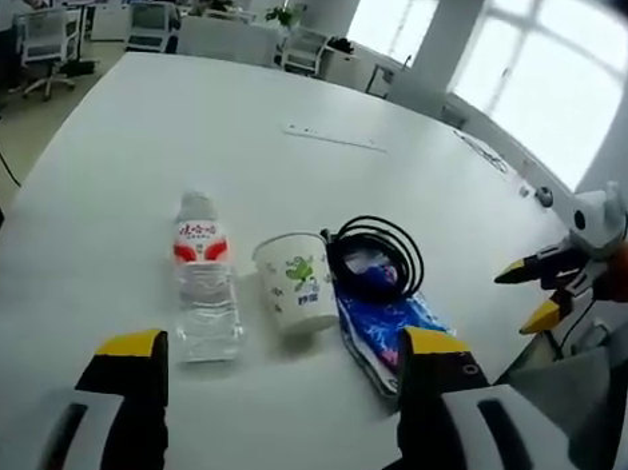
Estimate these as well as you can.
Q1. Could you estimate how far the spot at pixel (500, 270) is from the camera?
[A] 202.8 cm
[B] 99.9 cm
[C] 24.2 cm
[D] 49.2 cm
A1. [D] 49.2 cm

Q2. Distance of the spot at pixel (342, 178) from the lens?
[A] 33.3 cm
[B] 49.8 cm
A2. [B] 49.8 cm

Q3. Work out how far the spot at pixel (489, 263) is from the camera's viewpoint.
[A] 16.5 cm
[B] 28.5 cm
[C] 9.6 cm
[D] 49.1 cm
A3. [D] 49.1 cm

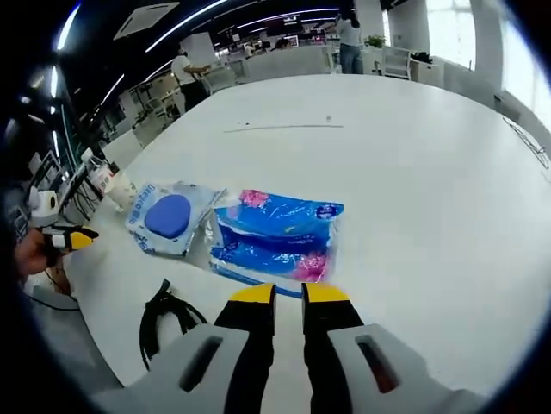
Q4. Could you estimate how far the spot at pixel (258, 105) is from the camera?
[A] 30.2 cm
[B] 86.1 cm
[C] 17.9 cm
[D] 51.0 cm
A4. [D] 51.0 cm

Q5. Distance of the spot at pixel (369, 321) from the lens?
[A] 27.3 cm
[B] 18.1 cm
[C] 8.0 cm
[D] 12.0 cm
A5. [D] 12.0 cm

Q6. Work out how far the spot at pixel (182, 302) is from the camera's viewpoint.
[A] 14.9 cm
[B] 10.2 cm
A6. [A] 14.9 cm

